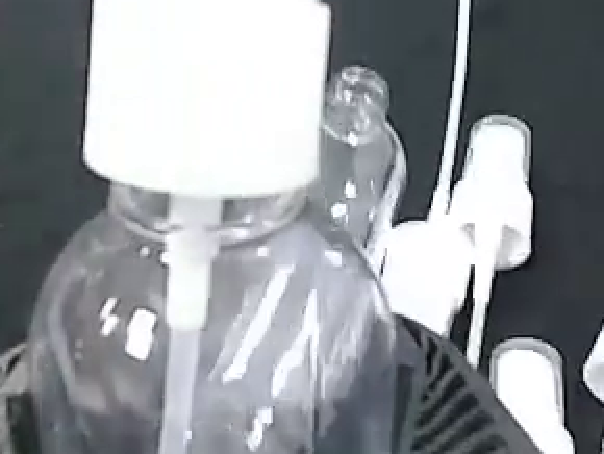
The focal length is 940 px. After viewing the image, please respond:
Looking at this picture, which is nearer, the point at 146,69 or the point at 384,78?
the point at 146,69

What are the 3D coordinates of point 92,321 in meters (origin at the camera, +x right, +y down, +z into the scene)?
(-0.025, 0.011, 0.110)

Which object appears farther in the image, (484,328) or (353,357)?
(484,328)

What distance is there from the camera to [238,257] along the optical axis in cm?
10.7

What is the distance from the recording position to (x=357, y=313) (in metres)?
0.114

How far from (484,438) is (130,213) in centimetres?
4.7

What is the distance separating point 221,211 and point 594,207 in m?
0.189

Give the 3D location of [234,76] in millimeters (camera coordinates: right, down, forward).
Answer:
(-7, -16, 99)

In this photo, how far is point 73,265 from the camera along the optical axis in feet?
0.380

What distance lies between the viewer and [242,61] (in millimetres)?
99

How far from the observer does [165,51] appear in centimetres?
9.8

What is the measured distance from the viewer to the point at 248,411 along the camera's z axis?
10.8cm

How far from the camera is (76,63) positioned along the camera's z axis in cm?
31.3

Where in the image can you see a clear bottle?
(211, 419)

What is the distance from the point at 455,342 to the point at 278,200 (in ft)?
0.494

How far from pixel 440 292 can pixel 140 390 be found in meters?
0.148

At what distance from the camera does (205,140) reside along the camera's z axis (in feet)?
0.327
